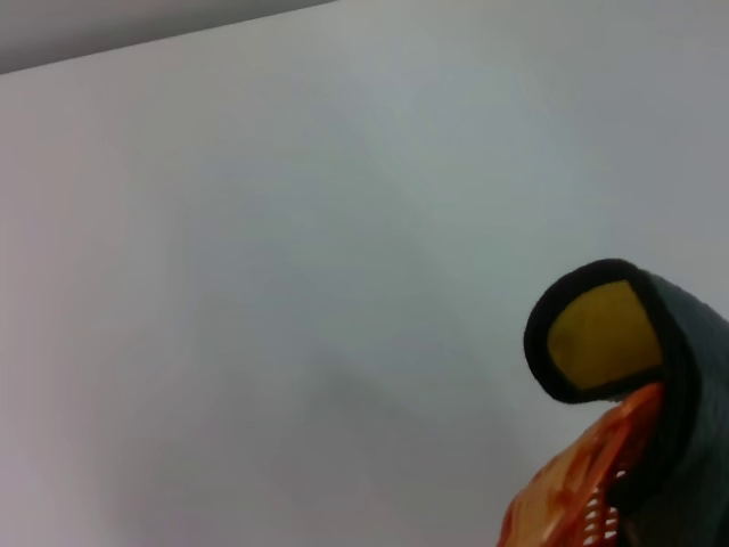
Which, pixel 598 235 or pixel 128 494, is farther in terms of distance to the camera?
pixel 598 235

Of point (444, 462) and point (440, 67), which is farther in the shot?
point (440, 67)

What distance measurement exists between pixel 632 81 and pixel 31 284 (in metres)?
0.32

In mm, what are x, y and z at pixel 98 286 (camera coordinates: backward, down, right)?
(-319, 2, -120)

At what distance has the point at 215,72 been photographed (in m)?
0.35

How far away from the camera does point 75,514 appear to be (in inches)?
11.57

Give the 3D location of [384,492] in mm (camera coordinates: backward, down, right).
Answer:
(-310, 94, 9)

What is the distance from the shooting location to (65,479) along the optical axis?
297 millimetres

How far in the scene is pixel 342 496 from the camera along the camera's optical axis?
30.7 centimetres

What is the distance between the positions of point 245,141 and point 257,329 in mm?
95

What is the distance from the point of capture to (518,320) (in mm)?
337

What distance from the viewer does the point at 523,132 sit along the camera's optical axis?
363 mm

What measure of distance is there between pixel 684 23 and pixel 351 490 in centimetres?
31.1

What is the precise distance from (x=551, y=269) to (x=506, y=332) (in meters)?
0.04

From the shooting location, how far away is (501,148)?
35.9cm

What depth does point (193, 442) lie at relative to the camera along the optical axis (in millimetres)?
306

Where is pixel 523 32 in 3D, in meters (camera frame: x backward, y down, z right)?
(-0.379, -0.134, 0.086)

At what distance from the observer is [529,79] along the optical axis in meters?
0.37

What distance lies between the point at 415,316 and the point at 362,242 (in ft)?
0.14

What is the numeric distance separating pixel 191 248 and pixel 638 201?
22.5cm
